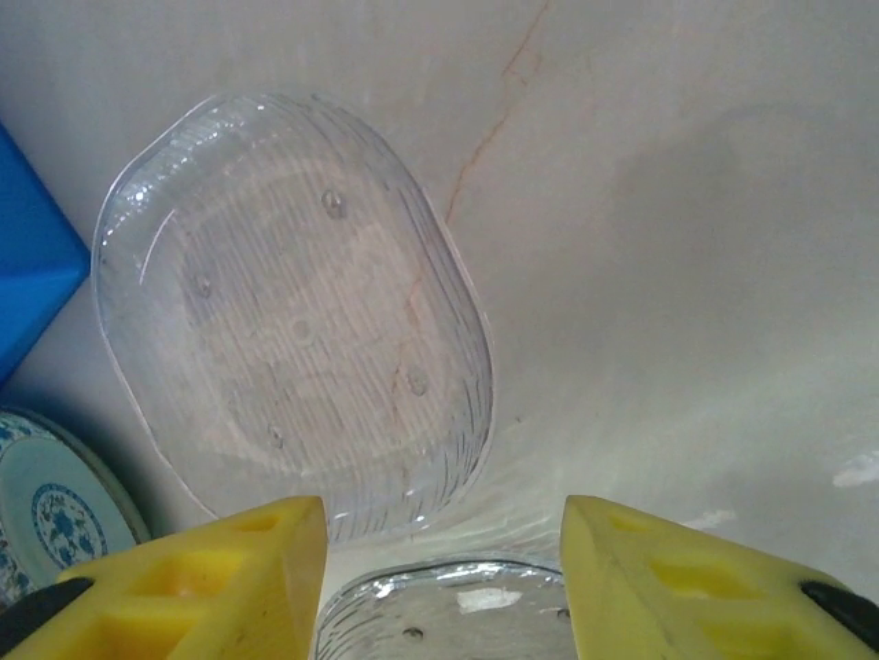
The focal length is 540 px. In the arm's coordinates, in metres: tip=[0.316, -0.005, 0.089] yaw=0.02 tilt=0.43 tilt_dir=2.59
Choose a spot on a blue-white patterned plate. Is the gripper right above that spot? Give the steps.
Blue-white patterned plate: pixel (69, 514)
Where the gripper would land: (536, 386)
Error right in the picture: about -0.229 m
Error up in the picture: about -0.098 m
Picture right, in the arm's axes = (cos(yaw), sin(yaw)) = (cos(0.02), sin(0.02)) = (1.000, 0.020)
Picture up, in the arm's axes = (-sin(yaw), cos(yaw)) = (-0.020, 1.000)
Move = error right * picture right + error up * picture up = -0.229 * (1.000, 0.020) + (-0.098) * (-0.020, 1.000) = (-0.227, -0.103) m
New position = tip + move = (0.316, -0.005) + (-0.227, -0.103) = (0.089, -0.108) m
Distance to move = sqrt((-0.227)^2 + (-0.103)^2) = 0.249 m
Lined up (within 0.02 m)? 0.249 >= 0.02, so no
